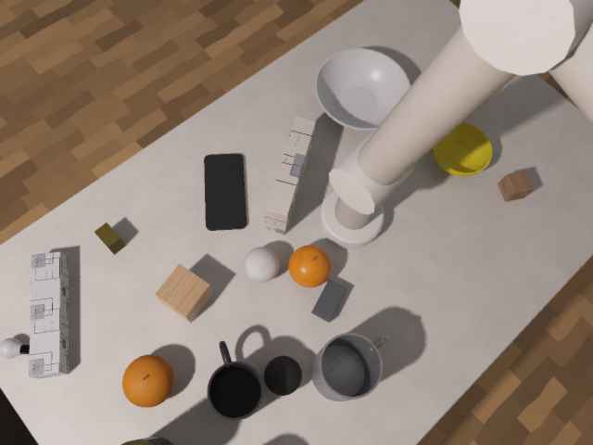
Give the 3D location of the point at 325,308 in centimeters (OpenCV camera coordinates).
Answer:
(4.6, 13.5, 79.3)

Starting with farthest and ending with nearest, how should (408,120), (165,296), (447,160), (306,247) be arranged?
(447,160), (306,247), (165,296), (408,120)

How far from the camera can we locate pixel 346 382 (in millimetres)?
773

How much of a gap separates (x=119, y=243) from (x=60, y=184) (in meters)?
0.929

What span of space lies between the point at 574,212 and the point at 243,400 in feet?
2.179

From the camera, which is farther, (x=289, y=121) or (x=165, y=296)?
(x=289, y=121)

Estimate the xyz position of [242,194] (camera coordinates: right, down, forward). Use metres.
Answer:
(-0.093, -0.049, 0.869)

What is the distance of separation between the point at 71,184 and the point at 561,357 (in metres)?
1.594

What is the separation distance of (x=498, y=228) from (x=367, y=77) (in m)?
0.373

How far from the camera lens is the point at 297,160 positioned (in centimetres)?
80.8

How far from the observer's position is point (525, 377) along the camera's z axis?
147.9 cm

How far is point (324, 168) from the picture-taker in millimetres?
907

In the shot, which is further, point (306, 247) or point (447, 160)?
point (447, 160)

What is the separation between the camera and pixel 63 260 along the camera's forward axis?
790mm

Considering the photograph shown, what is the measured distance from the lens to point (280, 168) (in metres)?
0.801

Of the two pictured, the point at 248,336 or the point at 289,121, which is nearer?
the point at 248,336

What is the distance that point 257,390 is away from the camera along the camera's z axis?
759 mm

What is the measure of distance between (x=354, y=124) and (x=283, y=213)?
0.265 m

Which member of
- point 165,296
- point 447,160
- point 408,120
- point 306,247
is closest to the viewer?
point 408,120

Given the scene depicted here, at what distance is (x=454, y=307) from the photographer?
831 mm

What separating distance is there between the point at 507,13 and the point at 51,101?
1.696 metres

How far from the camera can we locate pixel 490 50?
1.195ft

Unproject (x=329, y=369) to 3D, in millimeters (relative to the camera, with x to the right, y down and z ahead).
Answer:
(51, 227, 778)
